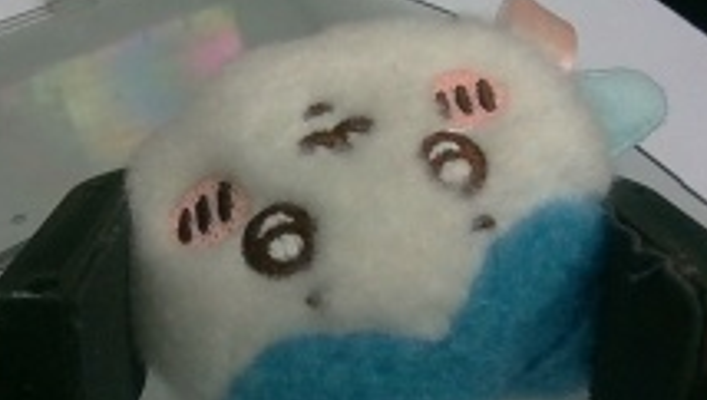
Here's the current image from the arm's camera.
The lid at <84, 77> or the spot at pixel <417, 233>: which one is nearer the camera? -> The spot at pixel <417, 233>.
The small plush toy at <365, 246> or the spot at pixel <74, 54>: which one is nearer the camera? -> The small plush toy at <365, 246>.
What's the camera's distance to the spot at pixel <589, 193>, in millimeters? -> 79mm.
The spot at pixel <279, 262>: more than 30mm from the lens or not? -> Yes.
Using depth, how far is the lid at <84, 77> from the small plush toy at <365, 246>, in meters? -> 0.223m.
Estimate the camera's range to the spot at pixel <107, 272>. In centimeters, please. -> 7.6cm.
